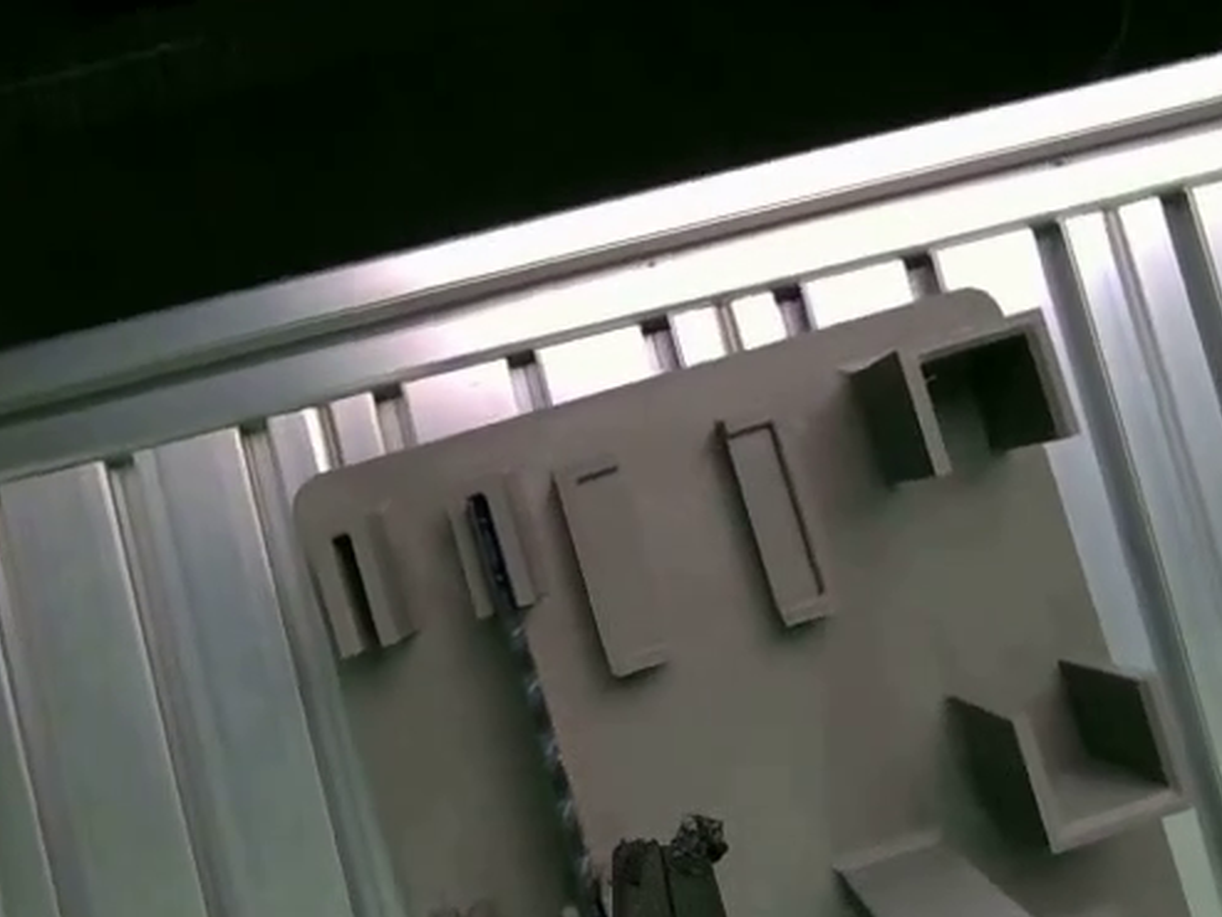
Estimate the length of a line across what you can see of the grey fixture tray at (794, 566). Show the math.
Physical span ≈ 20.4 cm
Edges: (395, 845), (1102, 641)
Span in the image = √((1102 - 395)² + (845 - 641)²) = 736 px
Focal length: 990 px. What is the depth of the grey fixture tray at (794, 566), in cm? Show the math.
Distance from the camera = focal length × physical span / span in the image = 990 × 20.4 / 736 = 27.4 cm
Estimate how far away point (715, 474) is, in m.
0.274
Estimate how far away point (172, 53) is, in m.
1.018
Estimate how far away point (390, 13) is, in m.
1.027
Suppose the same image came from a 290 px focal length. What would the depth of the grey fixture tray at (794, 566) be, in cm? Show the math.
Distance from the camera = focal length × physical span / span in the image = 290 × 20.4 / 736 = 8.0 cm
